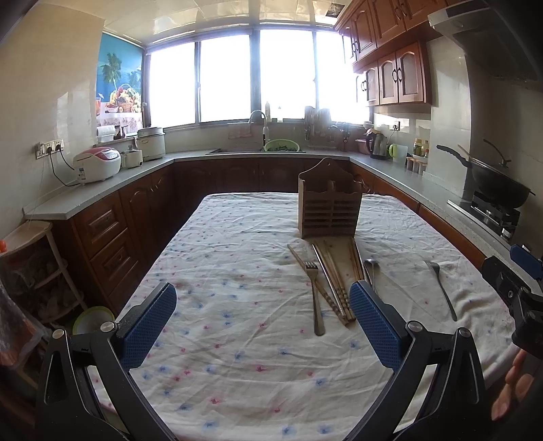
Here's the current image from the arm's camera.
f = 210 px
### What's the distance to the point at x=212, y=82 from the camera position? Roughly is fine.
6 ft

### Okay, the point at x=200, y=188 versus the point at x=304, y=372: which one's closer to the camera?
The point at x=304, y=372

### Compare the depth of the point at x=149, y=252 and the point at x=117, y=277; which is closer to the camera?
The point at x=117, y=277

